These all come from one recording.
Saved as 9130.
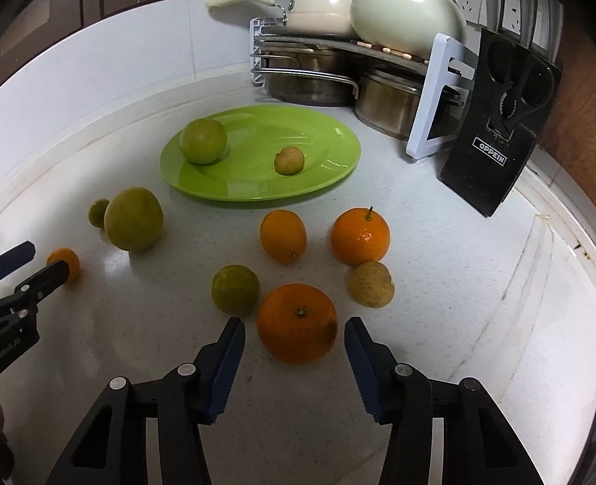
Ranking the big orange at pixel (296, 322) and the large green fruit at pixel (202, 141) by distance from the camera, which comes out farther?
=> large green fruit
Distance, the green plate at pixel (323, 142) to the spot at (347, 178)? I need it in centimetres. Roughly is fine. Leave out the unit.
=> 7
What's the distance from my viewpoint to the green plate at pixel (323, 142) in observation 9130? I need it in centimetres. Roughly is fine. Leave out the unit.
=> 27
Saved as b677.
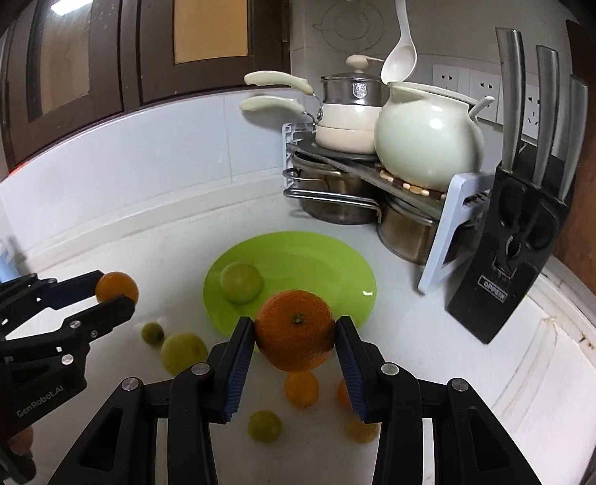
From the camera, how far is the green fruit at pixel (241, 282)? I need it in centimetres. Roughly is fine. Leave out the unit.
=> 27
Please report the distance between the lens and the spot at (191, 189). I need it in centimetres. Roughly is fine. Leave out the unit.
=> 49
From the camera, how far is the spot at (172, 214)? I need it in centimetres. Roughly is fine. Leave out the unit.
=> 48
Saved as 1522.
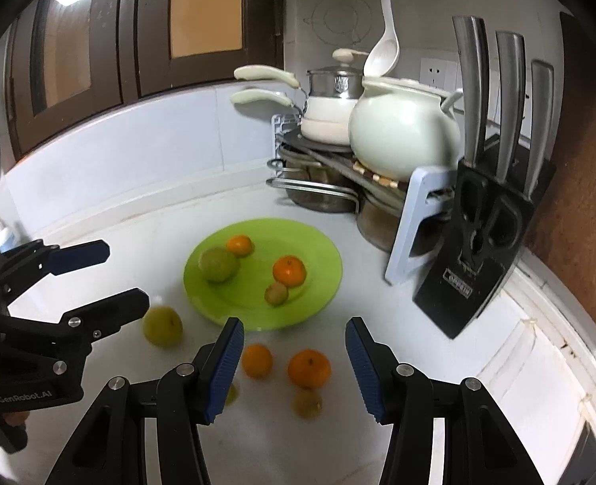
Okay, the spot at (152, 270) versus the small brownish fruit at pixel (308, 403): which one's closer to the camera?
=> small brownish fruit at pixel (308, 403)
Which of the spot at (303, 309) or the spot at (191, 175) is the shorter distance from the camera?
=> spot at (303, 309)
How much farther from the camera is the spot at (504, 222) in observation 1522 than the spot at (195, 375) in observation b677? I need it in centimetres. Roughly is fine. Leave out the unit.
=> 8
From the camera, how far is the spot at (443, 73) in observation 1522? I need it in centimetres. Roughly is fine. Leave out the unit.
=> 31
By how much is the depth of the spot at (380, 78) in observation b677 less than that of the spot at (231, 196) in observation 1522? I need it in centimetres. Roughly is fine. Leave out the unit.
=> 20
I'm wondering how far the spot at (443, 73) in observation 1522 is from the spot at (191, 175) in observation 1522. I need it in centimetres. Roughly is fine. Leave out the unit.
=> 57
